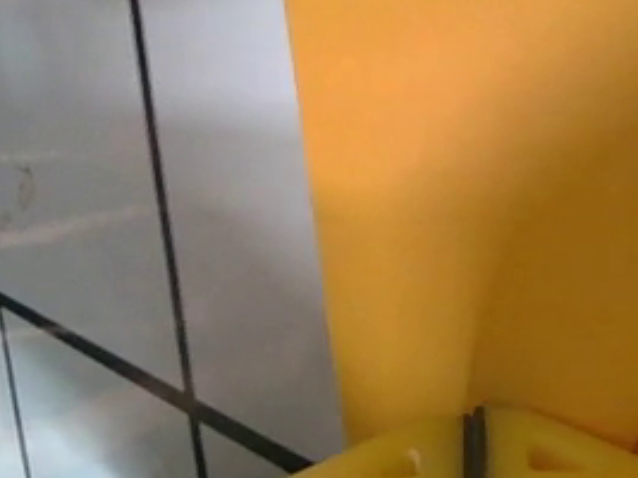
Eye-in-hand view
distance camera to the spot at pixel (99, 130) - 6.7 in
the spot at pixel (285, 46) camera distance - 4.6 in
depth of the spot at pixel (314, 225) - 4.8 in
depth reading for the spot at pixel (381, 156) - 3.9 in
